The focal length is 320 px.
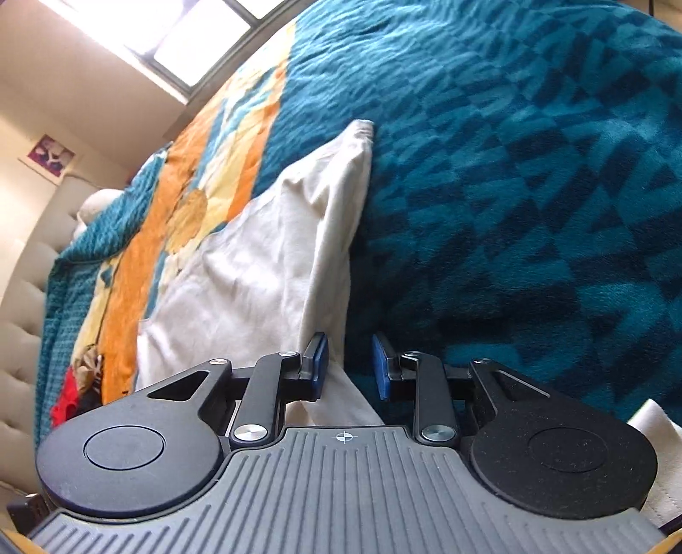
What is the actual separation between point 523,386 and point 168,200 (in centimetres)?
89.2

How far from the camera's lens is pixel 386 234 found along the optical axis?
0.568 feet

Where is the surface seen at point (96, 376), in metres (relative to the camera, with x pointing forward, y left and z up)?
(0.559, 0.616, -0.263)

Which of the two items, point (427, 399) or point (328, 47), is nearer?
point (427, 399)

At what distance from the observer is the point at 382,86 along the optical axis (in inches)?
10.27

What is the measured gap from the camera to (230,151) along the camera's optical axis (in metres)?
0.493

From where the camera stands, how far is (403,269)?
15.7cm

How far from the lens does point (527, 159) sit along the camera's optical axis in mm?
128

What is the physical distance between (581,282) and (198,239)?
401 millimetres

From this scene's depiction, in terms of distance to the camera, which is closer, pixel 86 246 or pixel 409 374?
pixel 409 374

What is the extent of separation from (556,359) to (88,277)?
1.514m

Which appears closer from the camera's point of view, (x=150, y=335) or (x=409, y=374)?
(x=409, y=374)

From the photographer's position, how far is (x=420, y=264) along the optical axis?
0.150m

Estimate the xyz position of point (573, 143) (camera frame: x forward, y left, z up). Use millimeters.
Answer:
(110, -102, 57)

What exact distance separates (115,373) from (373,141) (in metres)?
0.621

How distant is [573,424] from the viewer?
0.049m

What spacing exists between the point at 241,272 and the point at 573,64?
288mm

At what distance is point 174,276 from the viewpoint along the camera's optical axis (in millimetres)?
391

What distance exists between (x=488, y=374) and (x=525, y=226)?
0.073 m

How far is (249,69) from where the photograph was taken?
887mm

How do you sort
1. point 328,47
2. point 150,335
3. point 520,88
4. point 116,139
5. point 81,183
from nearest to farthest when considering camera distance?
point 520,88
point 150,335
point 328,47
point 81,183
point 116,139

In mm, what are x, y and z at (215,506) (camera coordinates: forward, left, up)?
(36, 20, -37)

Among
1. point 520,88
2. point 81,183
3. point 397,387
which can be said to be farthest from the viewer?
point 81,183
